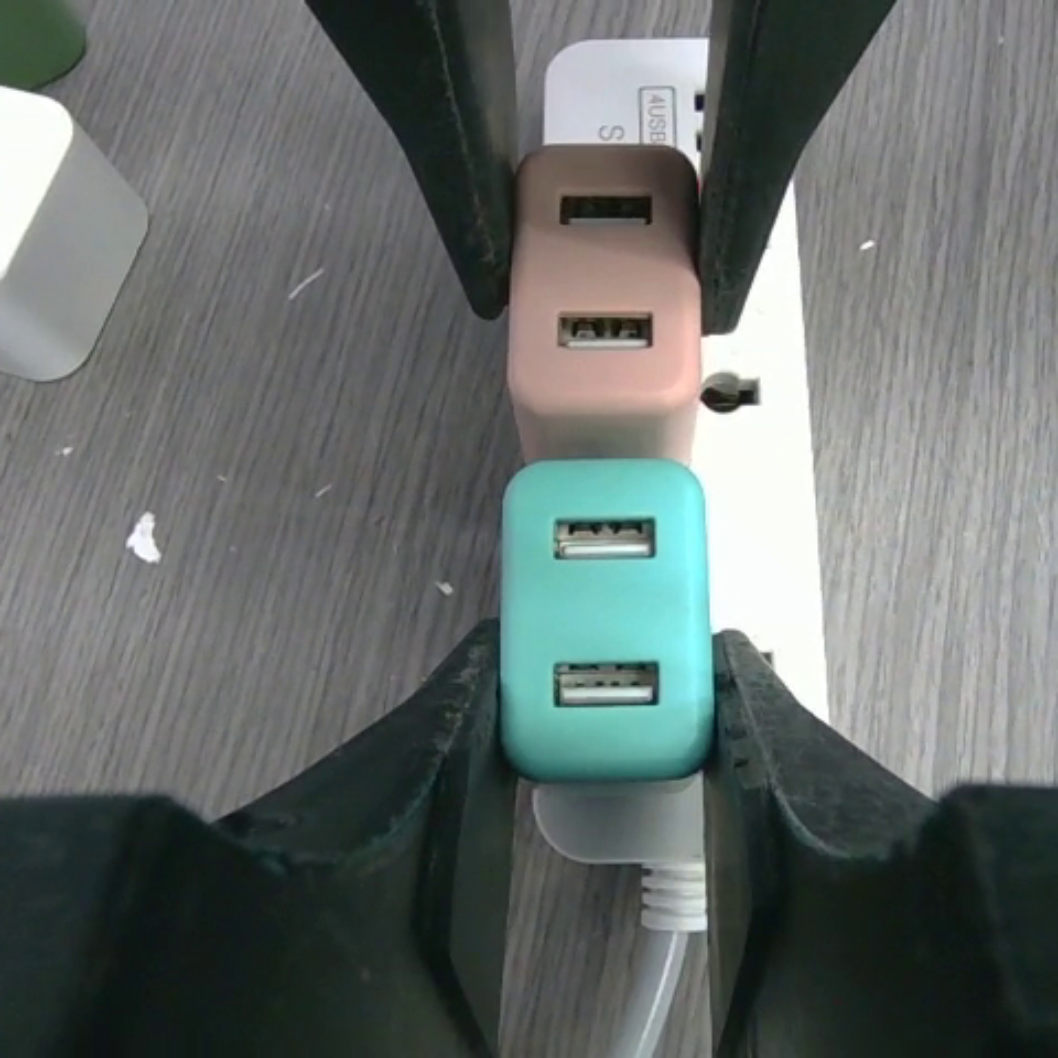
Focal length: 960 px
**Question:** Let me know whether the teal plug at (605, 611) exceeds 0.043 m in width. (Y/N)
**Answer:** N.

**Question:** How long is the teal plug at (605, 611), as best you can tell? Round it.
**Answer:** Approx. 0.04 m.

**Question:** For this photo, is the white plastic power strip at (624, 87) or the teal plug at (605, 611) closer to the camera?
**Answer:** The teal plug.

